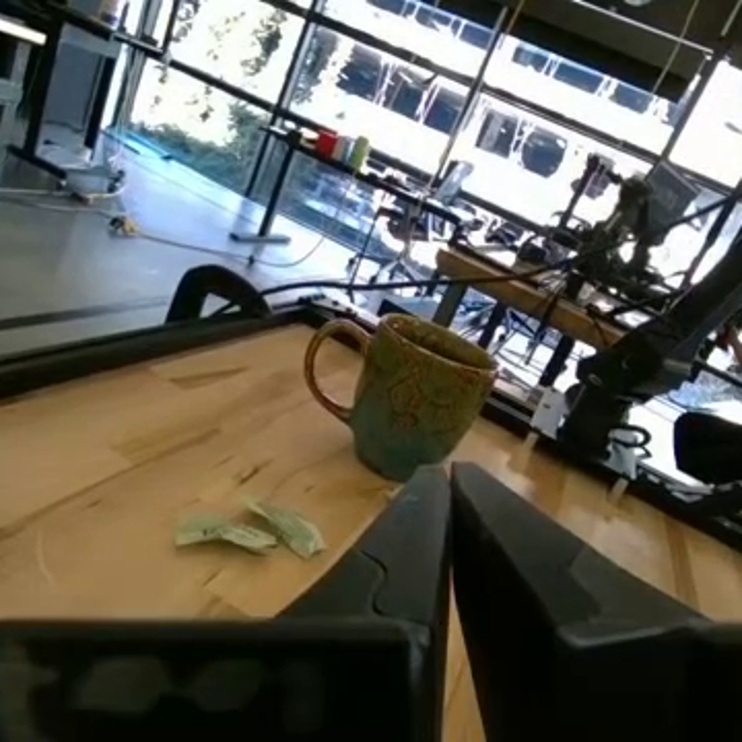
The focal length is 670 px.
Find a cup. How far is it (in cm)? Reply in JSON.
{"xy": [427, 372], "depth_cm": 49.8}
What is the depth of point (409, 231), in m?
4.269
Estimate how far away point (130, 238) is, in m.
4.001
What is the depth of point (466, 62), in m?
4.109
